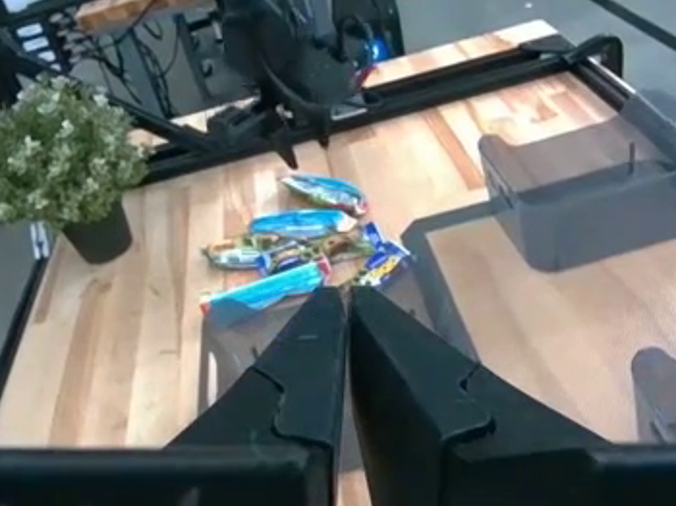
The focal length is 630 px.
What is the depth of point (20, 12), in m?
1.820
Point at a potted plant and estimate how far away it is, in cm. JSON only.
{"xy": [56, 157], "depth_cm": 63.1}
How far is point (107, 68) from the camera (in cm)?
195.9
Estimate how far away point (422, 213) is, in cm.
68.5
